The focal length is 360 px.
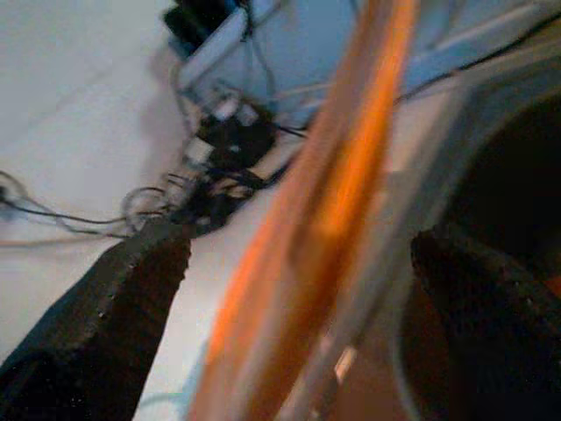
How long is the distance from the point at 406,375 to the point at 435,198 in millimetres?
157

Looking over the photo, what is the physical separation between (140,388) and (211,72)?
2.503 feet

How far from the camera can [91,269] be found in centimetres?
7.3

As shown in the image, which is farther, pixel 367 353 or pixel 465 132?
pixel 465 132

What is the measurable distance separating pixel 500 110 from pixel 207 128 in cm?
53.9

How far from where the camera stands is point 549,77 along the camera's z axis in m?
0.330

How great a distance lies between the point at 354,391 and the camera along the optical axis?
0.740 ft

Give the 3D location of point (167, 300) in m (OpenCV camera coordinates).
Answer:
(-0.027, 0.023, 0.086)

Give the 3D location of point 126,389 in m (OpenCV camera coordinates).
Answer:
(-0.030, 0.036, 0.068)

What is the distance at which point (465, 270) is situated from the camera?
3.11 inches

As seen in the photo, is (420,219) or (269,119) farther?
(269,119)

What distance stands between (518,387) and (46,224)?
2.618 ft

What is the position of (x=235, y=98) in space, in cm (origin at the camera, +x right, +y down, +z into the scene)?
(-9.0, -21.9, 71.5)

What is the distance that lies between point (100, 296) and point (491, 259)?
0.080 metres

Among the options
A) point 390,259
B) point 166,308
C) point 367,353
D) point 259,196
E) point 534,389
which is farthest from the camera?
point 259,196

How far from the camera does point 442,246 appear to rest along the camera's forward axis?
0.088m

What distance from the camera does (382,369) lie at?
226 mm

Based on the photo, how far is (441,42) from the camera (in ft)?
1.466

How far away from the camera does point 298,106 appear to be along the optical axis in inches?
26.47

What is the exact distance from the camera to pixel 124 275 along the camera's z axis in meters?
0.069

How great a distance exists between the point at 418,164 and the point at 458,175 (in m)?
0.051

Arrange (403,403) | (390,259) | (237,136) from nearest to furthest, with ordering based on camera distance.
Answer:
(403,403) < (390,259) < (237,136)

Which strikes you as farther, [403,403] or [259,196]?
[259,196]
